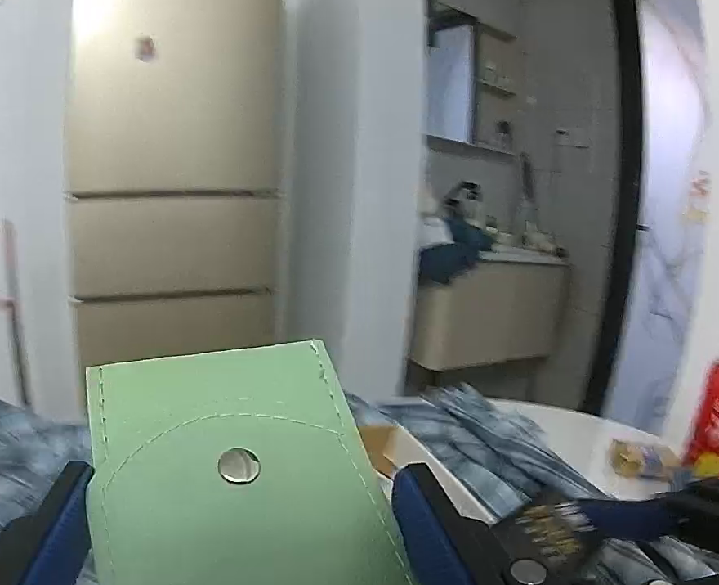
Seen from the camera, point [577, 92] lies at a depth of 204 centimeters.
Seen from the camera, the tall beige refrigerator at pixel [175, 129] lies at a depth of 107 centimeters.
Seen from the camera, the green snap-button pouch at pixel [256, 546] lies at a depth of 10 centimeters.
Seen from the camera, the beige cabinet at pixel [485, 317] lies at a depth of 177 centimeters.
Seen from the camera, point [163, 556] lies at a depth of 9 centimeters.
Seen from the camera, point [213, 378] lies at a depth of 12 centimeters.
